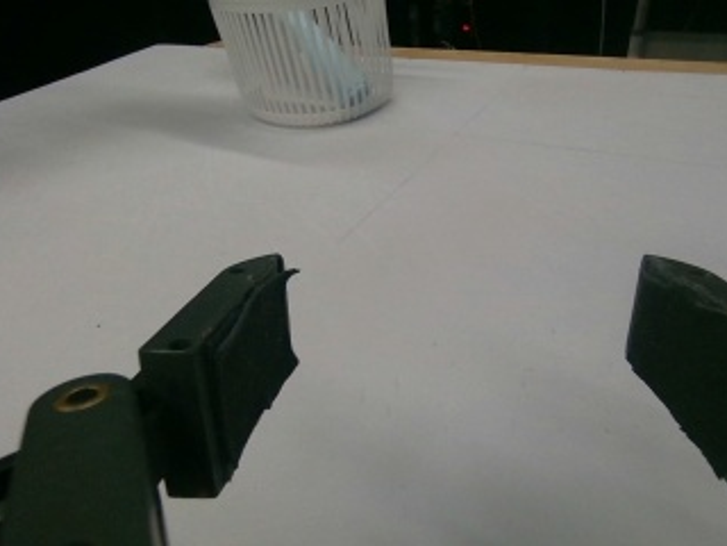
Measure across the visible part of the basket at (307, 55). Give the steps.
True size ≈ 11.8 cm
Edge pixels: (230, 63), (391, 63)
Apparent size = 391 - 230 = 161 px
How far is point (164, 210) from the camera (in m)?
0.29
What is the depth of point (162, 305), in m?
0.22
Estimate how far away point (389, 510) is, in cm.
14.2
